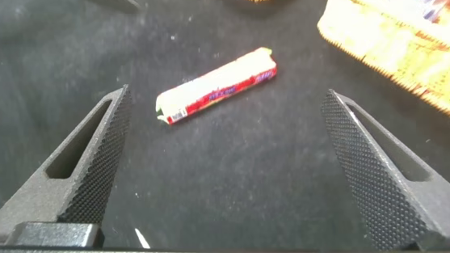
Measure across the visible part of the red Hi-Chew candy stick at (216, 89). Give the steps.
True size ≈ 3.1 cm
Edge pixels: (209, 73), (221, 99)
Apparent size = sqrt((221 - 209)^2 + (99 - 73)^2) = 29 px
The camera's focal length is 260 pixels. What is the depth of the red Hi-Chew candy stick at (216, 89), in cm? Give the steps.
Distance = focal length * true size / apparent size = 260 * 3.1 / 29 = 27.8 cm
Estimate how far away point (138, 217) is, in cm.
23.4
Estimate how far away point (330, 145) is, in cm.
23.6
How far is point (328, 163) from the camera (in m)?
0.229
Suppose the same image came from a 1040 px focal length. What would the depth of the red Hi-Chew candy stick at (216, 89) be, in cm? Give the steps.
Distance = focal length * true size / apparent size = 1040 * 3.1 / 29 = 111.2 cm
